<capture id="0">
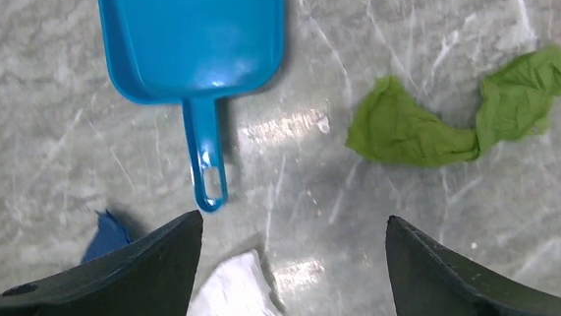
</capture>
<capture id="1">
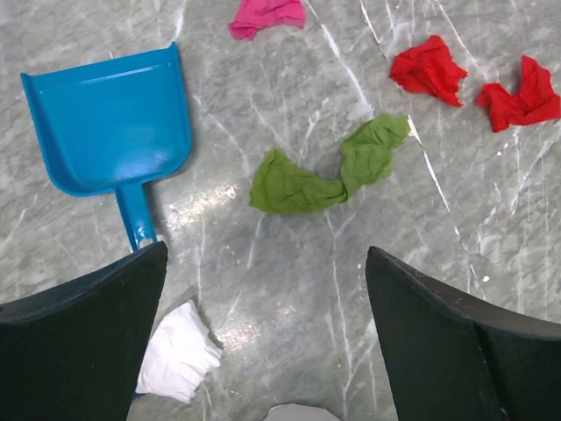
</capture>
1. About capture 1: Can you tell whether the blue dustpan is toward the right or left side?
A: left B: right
A
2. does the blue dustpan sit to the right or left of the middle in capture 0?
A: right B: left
B
